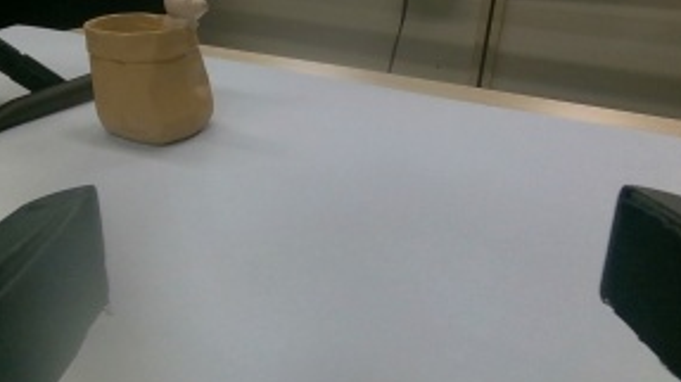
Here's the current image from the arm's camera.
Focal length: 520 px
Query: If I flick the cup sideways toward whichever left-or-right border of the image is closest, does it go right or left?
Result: left
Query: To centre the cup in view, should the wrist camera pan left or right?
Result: left
